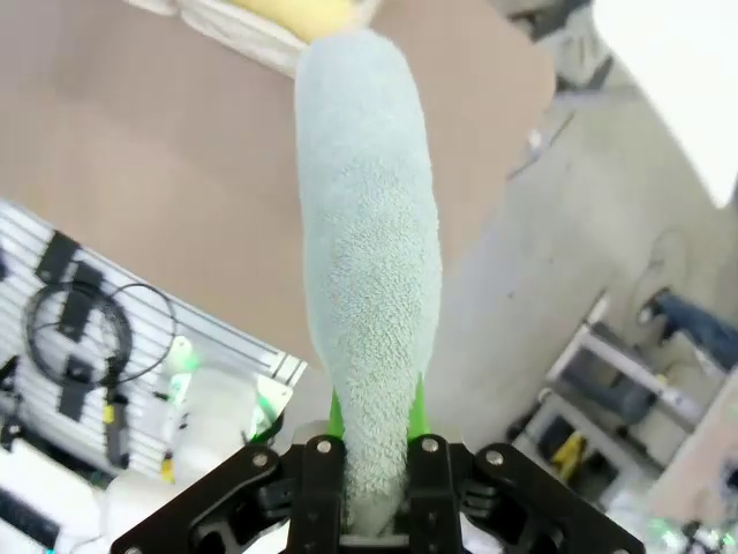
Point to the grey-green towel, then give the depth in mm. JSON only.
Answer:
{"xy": [369, 231], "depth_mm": 128}

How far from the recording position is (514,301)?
1.788m

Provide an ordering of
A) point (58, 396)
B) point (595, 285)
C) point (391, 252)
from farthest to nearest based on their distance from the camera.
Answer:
point (595, 285)
point (58, 396)
point (391, 252)

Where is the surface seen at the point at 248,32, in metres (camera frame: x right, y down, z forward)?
(-0.127, -0.255, 0.356)

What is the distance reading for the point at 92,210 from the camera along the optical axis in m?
0.471

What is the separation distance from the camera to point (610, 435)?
1.512 m

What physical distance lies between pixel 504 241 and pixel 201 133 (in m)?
1.429

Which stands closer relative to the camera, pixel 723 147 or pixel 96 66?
pixel 96 66

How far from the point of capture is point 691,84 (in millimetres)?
629

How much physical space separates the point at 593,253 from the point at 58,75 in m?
2.049

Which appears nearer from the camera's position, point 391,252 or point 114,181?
point 391,252

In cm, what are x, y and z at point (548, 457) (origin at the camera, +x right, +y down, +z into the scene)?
(82.9, 81.9, 177.1)

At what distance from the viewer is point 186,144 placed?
480mm

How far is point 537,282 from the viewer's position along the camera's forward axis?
5.860 feet

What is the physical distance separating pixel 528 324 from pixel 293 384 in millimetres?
1377

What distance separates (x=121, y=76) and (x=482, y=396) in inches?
73.92

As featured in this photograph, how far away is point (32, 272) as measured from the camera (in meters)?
0.586

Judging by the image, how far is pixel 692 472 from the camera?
43.13 inches
